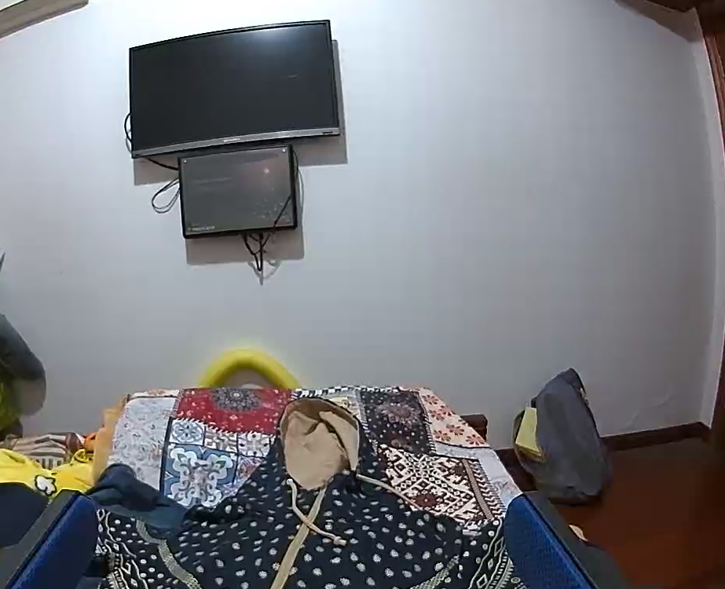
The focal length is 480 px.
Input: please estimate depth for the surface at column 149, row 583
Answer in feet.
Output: 1.5
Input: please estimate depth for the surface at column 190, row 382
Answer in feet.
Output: 5.5
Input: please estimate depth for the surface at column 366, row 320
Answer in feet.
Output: 5.6
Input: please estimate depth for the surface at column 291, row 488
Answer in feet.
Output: 2.2
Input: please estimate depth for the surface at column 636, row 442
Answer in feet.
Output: 6.1
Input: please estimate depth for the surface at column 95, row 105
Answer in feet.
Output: 5.0
